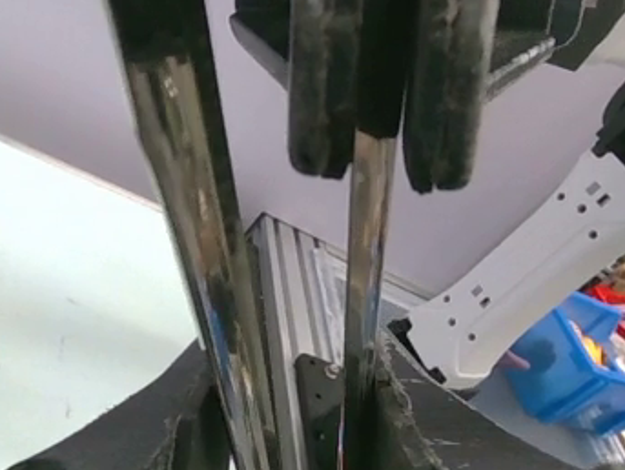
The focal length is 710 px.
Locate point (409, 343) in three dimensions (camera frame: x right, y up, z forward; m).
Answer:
(0.074, -0.083, 0.547)

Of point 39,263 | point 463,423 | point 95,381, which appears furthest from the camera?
point 39,263

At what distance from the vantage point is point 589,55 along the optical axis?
30.5 cm

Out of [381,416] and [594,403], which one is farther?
[594,403]

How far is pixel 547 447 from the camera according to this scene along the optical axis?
2.782ft

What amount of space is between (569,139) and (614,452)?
0.429 metres

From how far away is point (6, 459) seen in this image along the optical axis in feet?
1.430

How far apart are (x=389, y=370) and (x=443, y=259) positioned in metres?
0.808

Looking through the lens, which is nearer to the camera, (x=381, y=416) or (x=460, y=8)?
(x=460, y=8)

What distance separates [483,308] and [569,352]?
15.42 inches

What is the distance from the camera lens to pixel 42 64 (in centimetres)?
68.6

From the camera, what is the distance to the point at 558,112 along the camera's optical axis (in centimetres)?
79.1

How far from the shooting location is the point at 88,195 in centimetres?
67.3

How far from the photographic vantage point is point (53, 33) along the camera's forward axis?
670 millimetres

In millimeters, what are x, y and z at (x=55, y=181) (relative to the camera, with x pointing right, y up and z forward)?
(-239, 50, 657)

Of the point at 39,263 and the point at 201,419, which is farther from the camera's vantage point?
the point at 39,263

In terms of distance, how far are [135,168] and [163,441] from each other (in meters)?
0.716

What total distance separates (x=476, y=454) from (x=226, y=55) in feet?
2.210

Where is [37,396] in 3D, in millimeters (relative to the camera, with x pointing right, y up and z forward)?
(-189, -111, 482)

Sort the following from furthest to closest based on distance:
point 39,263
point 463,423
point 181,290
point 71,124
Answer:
point 71,124, point 181,290, point 39,263, point 463,423

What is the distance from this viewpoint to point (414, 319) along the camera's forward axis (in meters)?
0.545

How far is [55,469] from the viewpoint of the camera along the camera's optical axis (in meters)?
0.074

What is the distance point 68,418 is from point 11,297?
10.7cm
